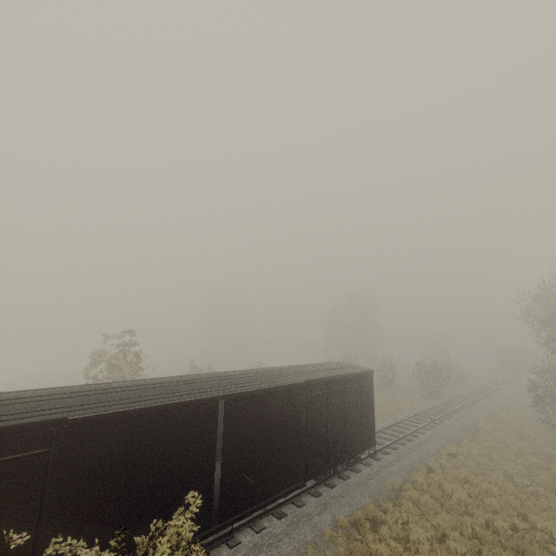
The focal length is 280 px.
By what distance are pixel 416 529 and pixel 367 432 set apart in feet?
13.3

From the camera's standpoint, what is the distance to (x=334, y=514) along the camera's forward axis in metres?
10.6

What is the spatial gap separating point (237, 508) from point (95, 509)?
13.3ft

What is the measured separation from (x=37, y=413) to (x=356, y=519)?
1103 centimetres

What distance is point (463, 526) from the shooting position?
10.2 metres

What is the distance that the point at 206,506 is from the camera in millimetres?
7711

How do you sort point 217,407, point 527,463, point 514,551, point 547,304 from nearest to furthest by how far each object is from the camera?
point 217,407 → point 514,551 → point 527,463 → point 547,304

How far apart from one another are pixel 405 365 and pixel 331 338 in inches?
977

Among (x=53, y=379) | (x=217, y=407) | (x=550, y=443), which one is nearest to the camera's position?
(x=217, y=407)

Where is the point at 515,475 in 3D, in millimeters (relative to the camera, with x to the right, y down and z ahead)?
(12440, 10347, 14555)

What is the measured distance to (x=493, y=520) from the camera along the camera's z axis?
10977mm

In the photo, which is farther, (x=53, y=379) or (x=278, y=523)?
(x=53, y=379)

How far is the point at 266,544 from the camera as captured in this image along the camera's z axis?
354 inches

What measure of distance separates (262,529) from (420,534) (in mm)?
5647

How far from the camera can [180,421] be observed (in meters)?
7.50

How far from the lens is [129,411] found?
657 cm

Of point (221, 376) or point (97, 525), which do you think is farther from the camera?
point (221, 376)

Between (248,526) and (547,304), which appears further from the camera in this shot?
(547,304)

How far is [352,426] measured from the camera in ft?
42.2

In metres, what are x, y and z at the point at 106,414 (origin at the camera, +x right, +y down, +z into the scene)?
(-3.86, 3.08, 6.26)
